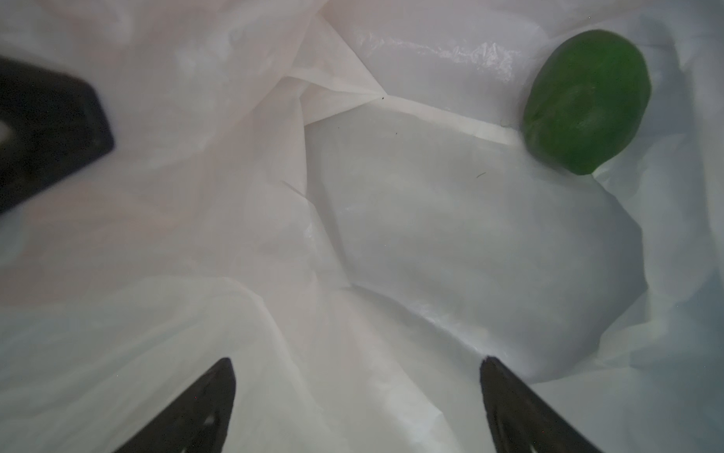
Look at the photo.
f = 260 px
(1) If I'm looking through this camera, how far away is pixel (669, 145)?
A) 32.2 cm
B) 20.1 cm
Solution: B
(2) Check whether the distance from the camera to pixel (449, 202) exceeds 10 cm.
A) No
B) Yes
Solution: B
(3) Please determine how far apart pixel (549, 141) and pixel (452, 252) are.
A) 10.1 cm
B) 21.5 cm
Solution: A
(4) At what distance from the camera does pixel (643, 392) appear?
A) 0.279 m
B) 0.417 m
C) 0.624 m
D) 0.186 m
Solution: D
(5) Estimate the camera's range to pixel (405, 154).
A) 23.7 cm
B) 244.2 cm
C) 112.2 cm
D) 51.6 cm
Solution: A
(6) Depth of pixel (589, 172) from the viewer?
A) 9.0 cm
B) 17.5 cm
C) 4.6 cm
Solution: B
